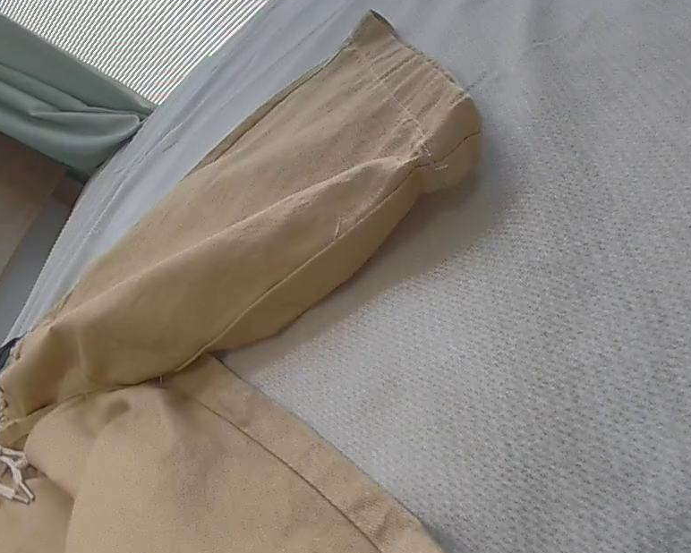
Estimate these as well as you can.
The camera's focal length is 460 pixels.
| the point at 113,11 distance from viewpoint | 1076 mm. |
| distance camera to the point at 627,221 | 107 mm. |
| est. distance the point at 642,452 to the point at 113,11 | 1388 mm. |
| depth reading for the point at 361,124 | 209 mm. |
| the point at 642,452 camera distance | 75 mm. |
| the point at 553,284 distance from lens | 111 mm. |
